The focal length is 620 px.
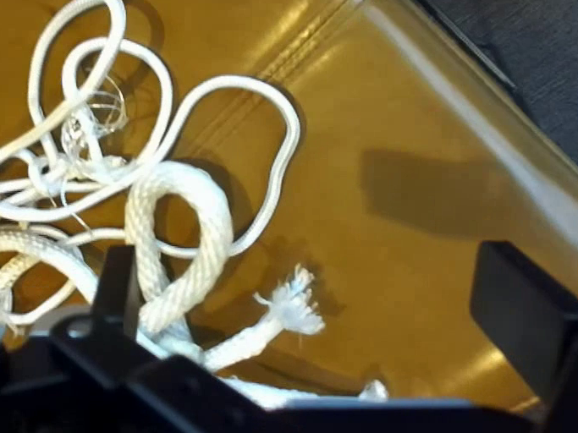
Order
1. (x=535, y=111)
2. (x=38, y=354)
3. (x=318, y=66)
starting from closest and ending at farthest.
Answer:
(x=38, y=354), (x=318, y=66), (x=535, y=111)

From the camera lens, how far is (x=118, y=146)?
0.34 metres

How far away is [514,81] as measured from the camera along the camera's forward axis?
1067 mm

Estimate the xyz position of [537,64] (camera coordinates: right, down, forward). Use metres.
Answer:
(0.390, -0.243, 1.053)

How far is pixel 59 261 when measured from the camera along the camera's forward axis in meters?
0.37

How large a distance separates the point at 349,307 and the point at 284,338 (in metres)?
0.04

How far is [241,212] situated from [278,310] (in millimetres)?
65

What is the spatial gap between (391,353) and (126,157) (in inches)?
7.59

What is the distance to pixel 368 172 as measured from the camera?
340 mm

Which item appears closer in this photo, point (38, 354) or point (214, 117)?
point (38, 354)

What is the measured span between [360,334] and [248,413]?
11.76 inches

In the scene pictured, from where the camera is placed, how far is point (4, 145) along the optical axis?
0.35 meters

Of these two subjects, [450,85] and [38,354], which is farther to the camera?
[450,85]

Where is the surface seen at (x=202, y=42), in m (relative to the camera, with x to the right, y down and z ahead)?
(-0.045, -0.091, 0.320)

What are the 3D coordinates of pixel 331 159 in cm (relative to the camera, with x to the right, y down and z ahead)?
(2.2, -3.1, 33.9)

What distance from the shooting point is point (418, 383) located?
0.39 meters

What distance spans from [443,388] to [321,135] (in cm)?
16.9

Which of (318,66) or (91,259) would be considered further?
(91,259)

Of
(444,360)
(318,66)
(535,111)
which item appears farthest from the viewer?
(535,111)

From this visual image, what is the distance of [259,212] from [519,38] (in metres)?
0.83

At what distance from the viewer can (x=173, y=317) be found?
372mm

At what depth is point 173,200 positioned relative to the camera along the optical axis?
1.180ft

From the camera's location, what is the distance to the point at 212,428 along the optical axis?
0.08m
